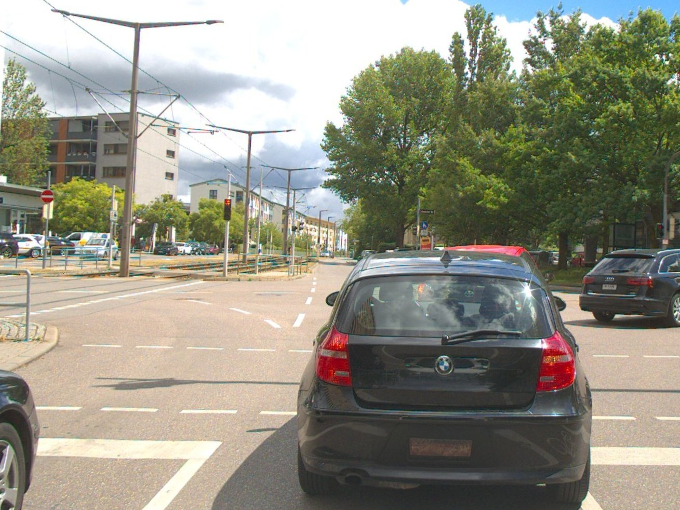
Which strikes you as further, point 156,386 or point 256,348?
point 256,348

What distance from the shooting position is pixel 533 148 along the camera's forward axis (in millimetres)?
44250

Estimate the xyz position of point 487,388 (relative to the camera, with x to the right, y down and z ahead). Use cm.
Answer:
(76, 66, 429)

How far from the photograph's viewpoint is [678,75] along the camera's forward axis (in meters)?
38.8

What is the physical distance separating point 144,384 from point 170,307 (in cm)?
1059

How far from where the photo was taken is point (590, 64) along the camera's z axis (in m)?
36.7

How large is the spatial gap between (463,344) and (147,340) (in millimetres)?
8828

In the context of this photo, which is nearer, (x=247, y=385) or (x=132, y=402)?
(x=132, y=402)

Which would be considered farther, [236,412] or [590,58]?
[590,58]

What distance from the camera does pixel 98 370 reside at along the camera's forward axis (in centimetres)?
985

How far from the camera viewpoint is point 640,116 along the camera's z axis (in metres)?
37.7

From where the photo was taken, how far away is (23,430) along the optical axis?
174 inches

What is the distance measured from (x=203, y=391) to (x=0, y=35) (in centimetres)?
458

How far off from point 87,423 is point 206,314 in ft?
33.8

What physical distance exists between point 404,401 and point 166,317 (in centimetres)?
1255

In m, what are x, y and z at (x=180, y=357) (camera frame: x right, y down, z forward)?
(-2.02, 1.23, 10.87)

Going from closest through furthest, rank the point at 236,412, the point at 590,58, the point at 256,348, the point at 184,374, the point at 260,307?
the point at 236,412 < the point at 184,374 < the point at 256,348 < the point at 260,307 < the point at 590,58

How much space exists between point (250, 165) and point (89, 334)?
5102cm

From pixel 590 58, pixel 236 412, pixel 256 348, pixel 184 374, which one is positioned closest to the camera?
pixel 236 412

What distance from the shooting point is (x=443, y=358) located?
14.1ft

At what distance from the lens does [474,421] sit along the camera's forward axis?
4.21 meters

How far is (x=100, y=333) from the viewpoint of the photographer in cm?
1345

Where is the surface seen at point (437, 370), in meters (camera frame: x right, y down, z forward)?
(0.50, 0.57, 4.30)
